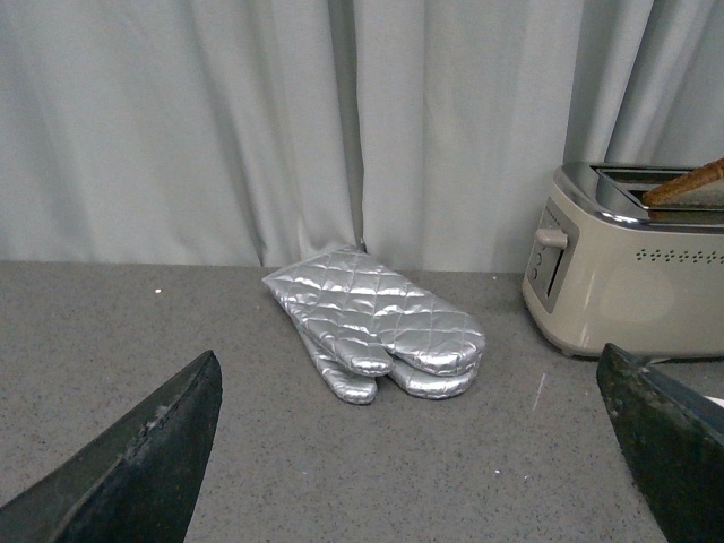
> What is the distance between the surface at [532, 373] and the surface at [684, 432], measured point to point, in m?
0.456
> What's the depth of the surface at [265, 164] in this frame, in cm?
60.4
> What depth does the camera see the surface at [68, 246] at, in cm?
66.5
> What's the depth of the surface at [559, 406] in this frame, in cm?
46.3
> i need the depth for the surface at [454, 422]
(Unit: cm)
44.3
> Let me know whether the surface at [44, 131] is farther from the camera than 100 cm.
No.
